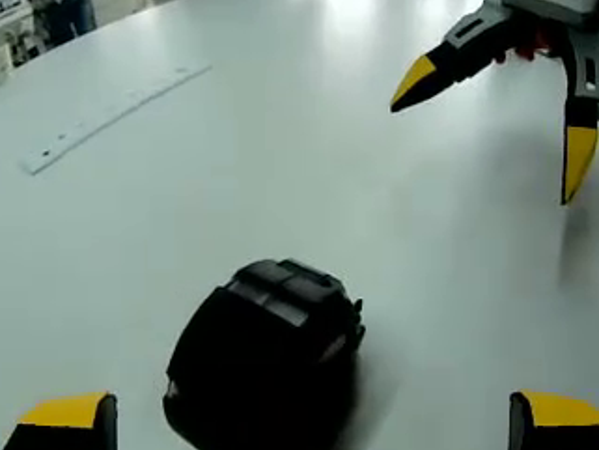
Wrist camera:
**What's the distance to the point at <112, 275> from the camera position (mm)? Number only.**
257

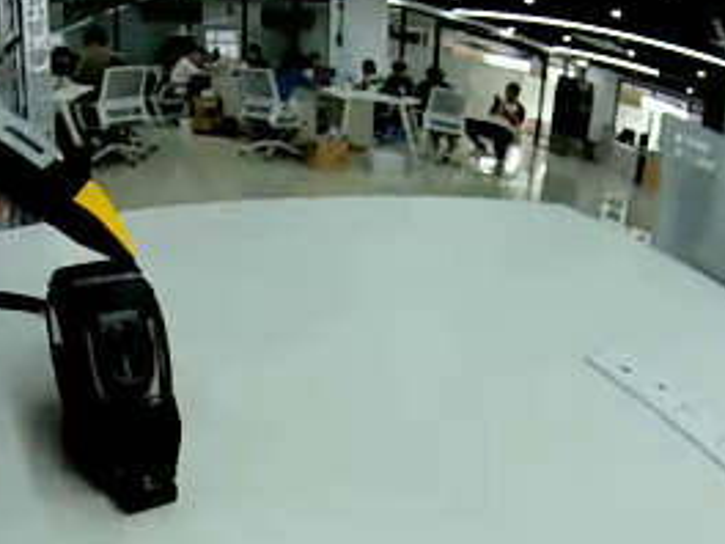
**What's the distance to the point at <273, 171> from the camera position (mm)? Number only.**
4283

